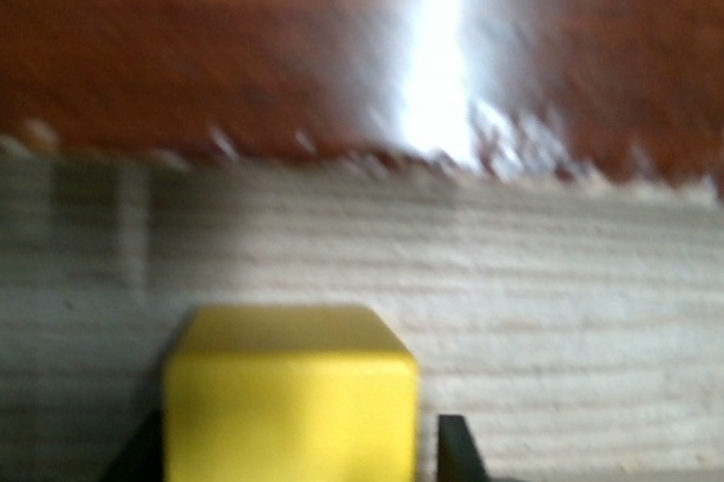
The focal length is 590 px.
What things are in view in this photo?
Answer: A yellow block, a pale surface with a wood-like grain, a glossy reddish-brown strip with a rough edge, and dark parts at the bottom edge are in view.
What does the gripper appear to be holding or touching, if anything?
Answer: The dark parts at the bottom, likely the gripper's fingers, are on either side of a yellow block, but it isn't clear whether they are touching it.
Tell the distance of the fingers tips to the yellow block at (291, 447). Report lengths in mm.
Answer: Around 47mm to the yellow block at (291, 447).
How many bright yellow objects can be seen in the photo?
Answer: There is one bright yellow object.
